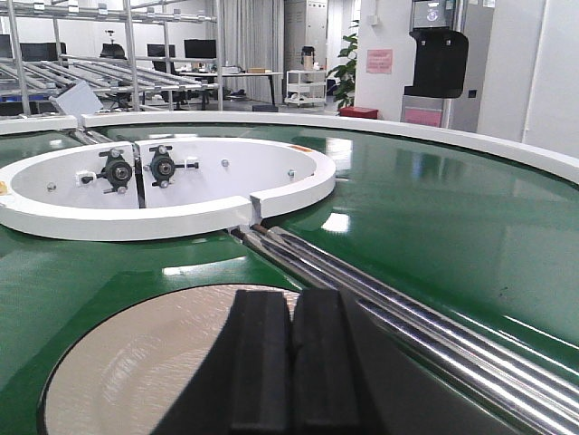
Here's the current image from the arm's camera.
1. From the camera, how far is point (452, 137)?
1.267 metres
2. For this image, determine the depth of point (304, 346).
0.091 metres
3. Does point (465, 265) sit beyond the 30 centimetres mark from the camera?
Yes
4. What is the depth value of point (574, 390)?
0.351 metres
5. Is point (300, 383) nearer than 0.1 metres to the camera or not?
Yes
